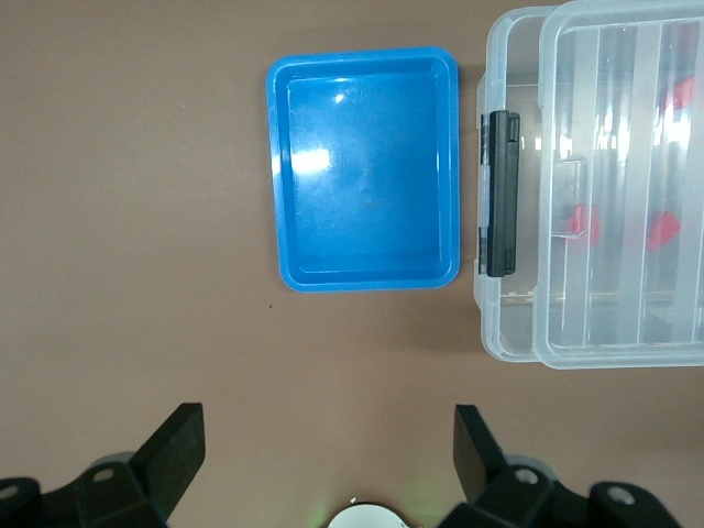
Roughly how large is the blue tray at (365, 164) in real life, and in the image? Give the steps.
Actual size ≈ 32.9 cm
Edges: (361, 52), (370, 289)
Size in pixels = √((370 − 361)² + (289 − 52)²) = 237 px
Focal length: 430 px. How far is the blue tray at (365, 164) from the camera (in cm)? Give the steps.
Depth = focal length × actual size ÷ size in pixels = 430 × 32.9 ÷ 237 = 59.7 cm
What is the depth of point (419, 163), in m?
0.62
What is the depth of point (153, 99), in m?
0.62
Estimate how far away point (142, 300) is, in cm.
67.8
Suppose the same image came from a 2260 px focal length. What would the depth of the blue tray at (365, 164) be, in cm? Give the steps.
Depth = focal length × actual size ÷ size in pixels = 2260 × 32.9 ÷ 237 = 313.7 cm
